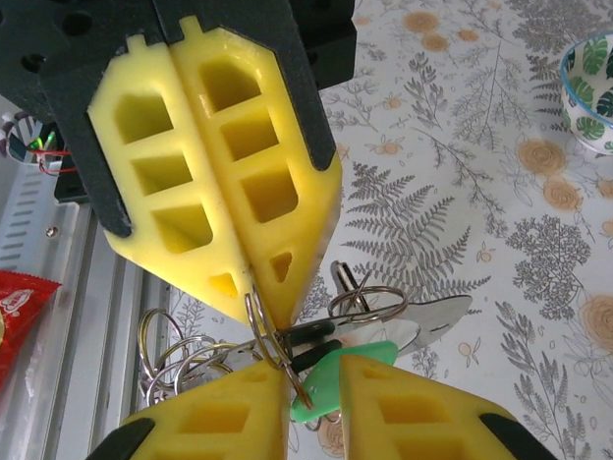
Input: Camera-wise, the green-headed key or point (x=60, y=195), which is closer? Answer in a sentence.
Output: The nearer one is the green-headed key.
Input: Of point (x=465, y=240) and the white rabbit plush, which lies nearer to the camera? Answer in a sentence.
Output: I can't answer that: there isn't a white rabbit plush in the photo.
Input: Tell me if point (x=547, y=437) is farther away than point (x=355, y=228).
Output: No.
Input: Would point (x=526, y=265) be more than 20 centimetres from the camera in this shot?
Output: Yes.
